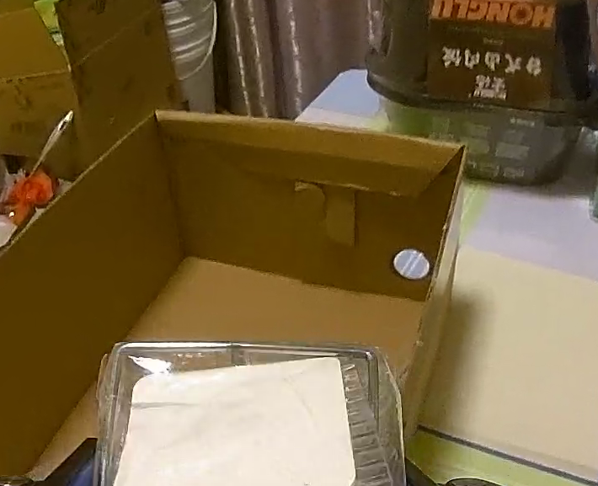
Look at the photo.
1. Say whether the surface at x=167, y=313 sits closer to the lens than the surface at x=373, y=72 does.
Yep.
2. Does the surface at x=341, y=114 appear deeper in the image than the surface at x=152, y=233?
Yep.
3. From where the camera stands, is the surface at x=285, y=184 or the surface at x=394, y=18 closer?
The surface at x=285, y=184.
